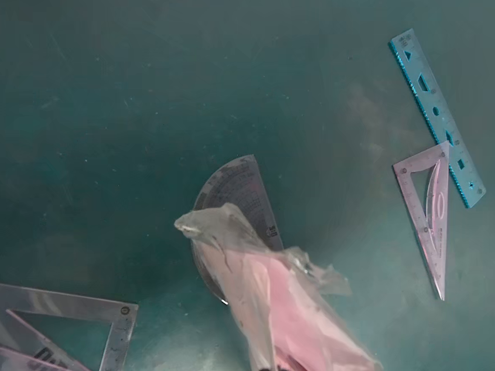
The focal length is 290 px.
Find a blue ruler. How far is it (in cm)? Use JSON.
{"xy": [404, 44], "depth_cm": 24.6}
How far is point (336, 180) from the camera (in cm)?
21.0
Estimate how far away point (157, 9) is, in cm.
17.2
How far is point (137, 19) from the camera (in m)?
0.167
